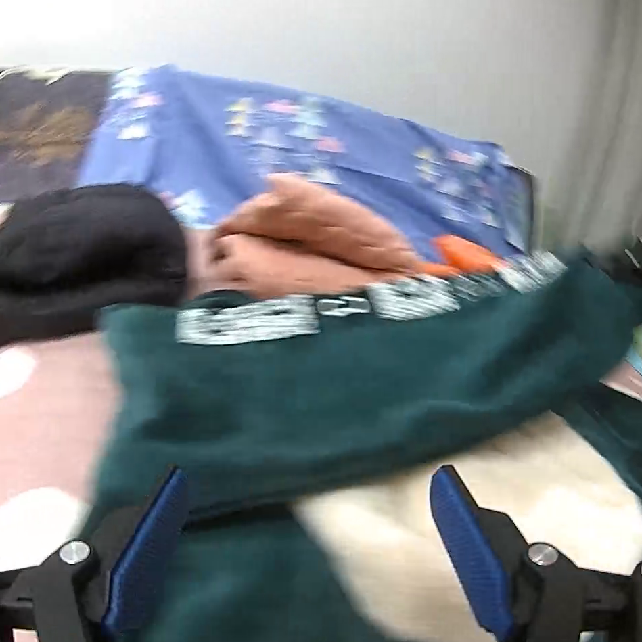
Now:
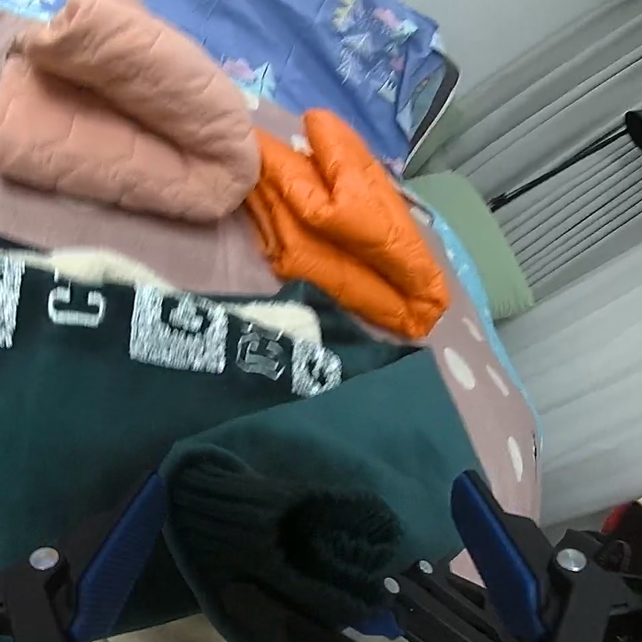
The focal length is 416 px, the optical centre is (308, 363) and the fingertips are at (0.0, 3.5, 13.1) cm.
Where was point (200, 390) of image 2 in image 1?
[443, 323]
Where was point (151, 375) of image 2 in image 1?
[408, 325]
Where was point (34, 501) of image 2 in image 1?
[349, 400]
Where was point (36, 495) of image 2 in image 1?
[350, 397]
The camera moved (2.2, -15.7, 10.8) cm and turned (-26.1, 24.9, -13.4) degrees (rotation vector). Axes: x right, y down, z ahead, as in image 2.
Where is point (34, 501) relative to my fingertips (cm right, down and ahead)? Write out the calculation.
Match in image 1: (349, 400)
Lens distortion: too large to triangulate
Depth by eye ~ 12.7 cm
Right of the camera ~ -10.5 cm
Down from the camera ~ 5.3 cm
Offset = (right, down, depth) - fingertips = (-10.5, 5.3, 12.7) - (0.0, 3.5, 13.1) = (-10.5, 1.8, -0.4) cm
If I closed now, would that point be between the fingertips? no
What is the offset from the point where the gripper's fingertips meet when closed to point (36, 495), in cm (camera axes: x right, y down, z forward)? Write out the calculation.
Match in image 1: (350, 397)
Lens distortion: too large to triangulate
Depth by eye ~ 12.8 cm
Right of the camera ~ -10.4 cm
Down from the camera ~ 5.0 cm
Offset = (right, down, depth) - fingertips = (-10.4, 5.0, 12.8) - (0.0, 3.5, 13.1) = (-10.4, 1.5, -0.3) cm
If I closed now, would that point be between the fingertips? no
